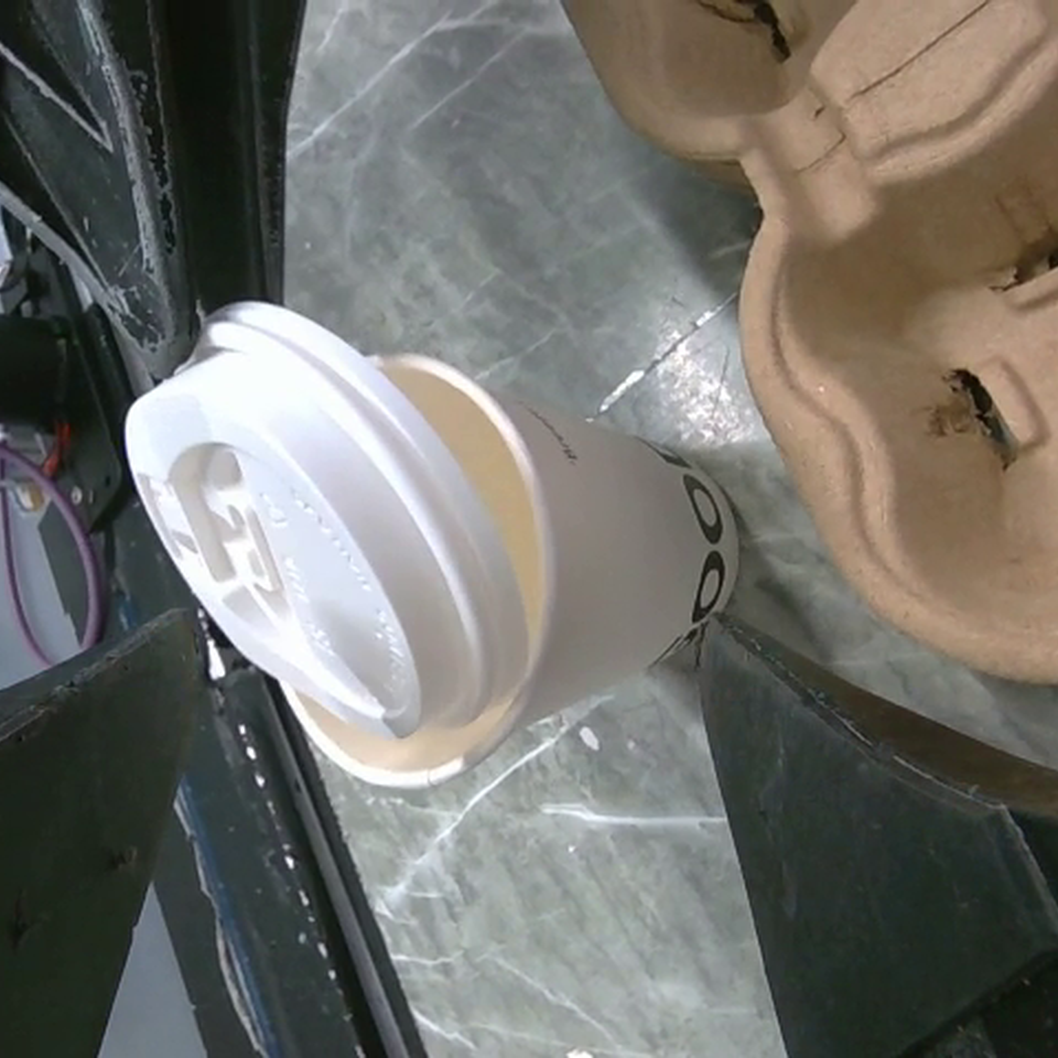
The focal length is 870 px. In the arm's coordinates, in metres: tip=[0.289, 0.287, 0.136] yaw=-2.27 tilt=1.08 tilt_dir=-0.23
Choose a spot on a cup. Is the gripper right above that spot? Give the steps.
Cup: pixel (446, 556)
Spot straight below the gripper: (448, 631)
Gap right in the picture ~ 0.014 m
Gap up in the picture ~ 0.013 m
Picture right, in the arm's axes = (cos(yaw), sin(yaw)) = (cos(-2.27), sin(-2.27)) = (-0.644, -0.765)
Picture up, in the arm's axes = (-sin(yaw), cos(yaw)) = (0.765, -0.644)
Move = gap right * picture right + gap up * picture up = 0.014 * (-0.644, -0.765) + 0.013 * (0.765, -0.644) = (0.001, -0.019) m
New position = tip + move = (0.289, 0.287) + (0.001, -0.019) = (0.290, 0.268) m
Distance to move = sqrt(0.001**2 + (-0.019)**2) = 0.019 m
Lined up (within 0.02 m)? 0.019 < 0.02, so yes
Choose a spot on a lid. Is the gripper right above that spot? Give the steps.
Lid: pixel (309, 501)
Spot straight below the gripper: (448, 631)
Gap right in the picture ~ -0.002 m
Gap up in the picture ~ 0.021 m
Picture right, in the arm's axes = (cos(yaw), sin(yaw)) = (cos(-2.27), sin(-2.27)) = (-0.644, -0.765)
Picture up, in the arm's axes = (-sin(yaw), cos(yaw)) = (0.765, -0.644)
Move = gap right * picture right + gap up * picture up = -0.002 * (-0.644, -0.765) + 0.021 * (0.765, -0.644) = (0.017, -0.012) m
New position = tip + move = (0.289, 0.287) + (0.017, -0.012) = (0.306, 0.275) m
Distance to move = sqrt(0.017**2 + (-0.012)**2) = 0.021 m
Lined up (within 0.02 m)? 0.021 >= 0.02, so no
